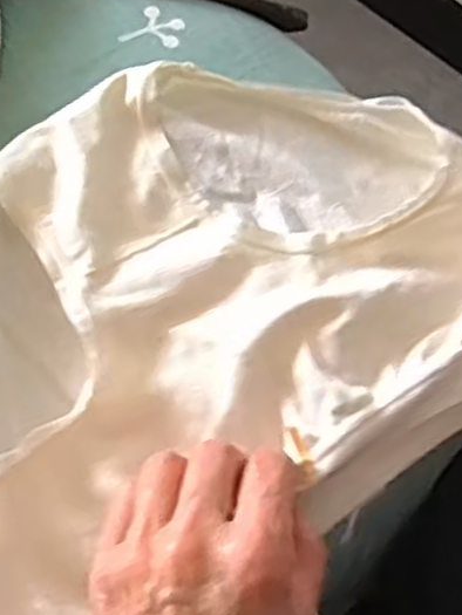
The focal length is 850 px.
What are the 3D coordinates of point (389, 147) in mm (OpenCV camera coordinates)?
(83, -84, 442)

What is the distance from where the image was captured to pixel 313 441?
14.81 inches

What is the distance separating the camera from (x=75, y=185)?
0.400 metres

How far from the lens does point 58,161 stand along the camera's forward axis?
1.336ft

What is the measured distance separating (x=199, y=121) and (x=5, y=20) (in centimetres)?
12.6

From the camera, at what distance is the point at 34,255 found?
395 mm

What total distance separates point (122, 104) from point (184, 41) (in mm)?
65

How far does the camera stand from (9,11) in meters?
0.452

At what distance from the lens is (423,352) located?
40.8 cm

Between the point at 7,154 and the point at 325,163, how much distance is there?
163 millimetres

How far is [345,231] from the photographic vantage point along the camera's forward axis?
0.414 meters

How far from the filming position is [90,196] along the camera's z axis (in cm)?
40.0

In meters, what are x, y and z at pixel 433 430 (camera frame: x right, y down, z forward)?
(0.094, 0.056, 0.411)

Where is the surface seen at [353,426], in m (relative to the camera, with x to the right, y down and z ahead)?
(0.053, 0.051, 0.380)

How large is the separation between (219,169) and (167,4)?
4.55 inches

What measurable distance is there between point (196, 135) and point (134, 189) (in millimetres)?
45

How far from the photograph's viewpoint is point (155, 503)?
0.325 meters
